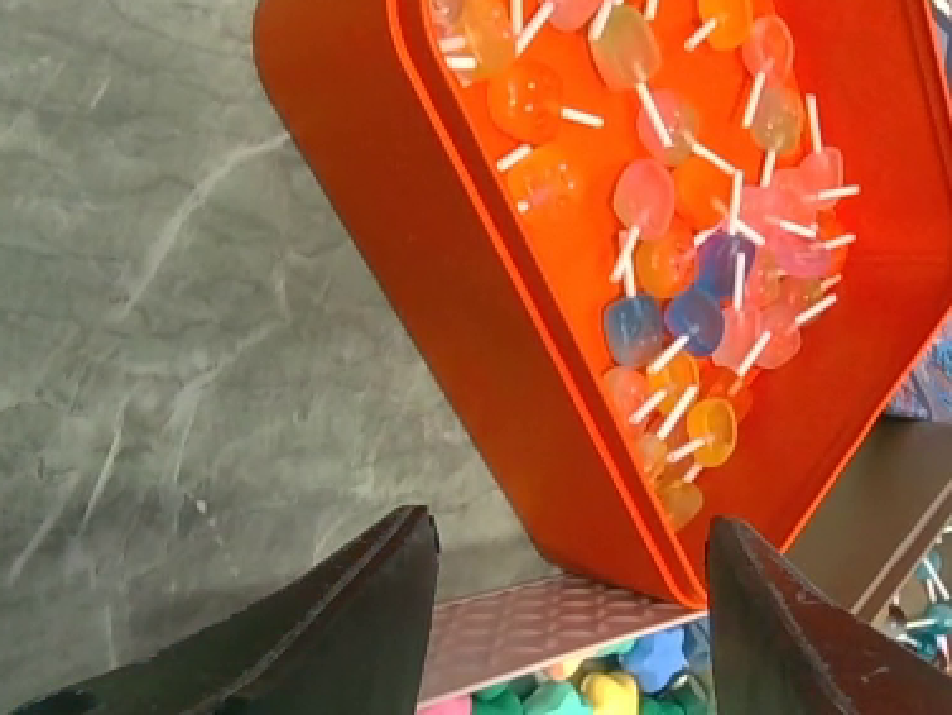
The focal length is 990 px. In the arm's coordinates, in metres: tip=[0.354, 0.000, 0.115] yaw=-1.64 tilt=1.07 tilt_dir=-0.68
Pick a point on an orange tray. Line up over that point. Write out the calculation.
Orange tray: pixel (364, 94)
Going straight down, the gripper lands at: (250, 469)
Gap right in the picture ≈ 0.006 m
Gap up in the picture ≈ 0.077 m
Picture right, in the arm's axes = (cos(yaw), sin(yaw)) = (cos(-1.64), sin(-1.64)) = (-0.069, -0.998)
Picture up, in the arm's axes = (-sin(yaw), cos(yaw)) = (0.998, -0.069)
Move = gap right · picture right + gap up · picture up = 0.006 · (-0.069, -0.998) + 0.077 · (0.998, -0.069) = (0.076, -0.011) m
Goal = tip + move = (0.354, 0.000) + (0.076, -0.011) = (0.430, -0.011) m
Length of the move = √(0.076² + (-0.011)²) = 0.077 m
Lined up to begin with (within 0.02 m)? 0.077 ≥ 0.02, so no
